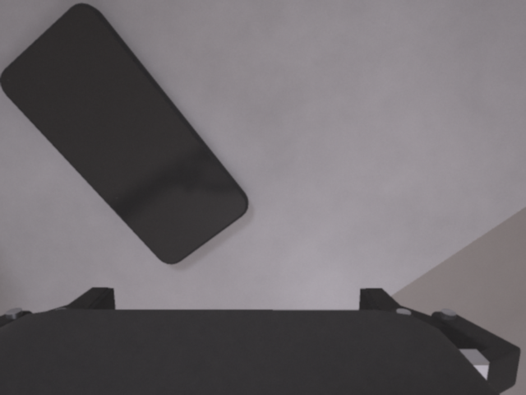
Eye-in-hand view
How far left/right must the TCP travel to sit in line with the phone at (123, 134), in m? About 0.077 meters to the left.
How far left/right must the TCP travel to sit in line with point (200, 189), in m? About 0.030 meters to the left.
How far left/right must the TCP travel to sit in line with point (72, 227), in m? About 0.123 meters to the left.
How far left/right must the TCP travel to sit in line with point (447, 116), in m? About 0.133 meters to the right.
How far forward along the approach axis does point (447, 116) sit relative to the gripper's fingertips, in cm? 10.0 centimeters or so.
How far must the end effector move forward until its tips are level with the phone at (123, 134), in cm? 8.8 centimeters.
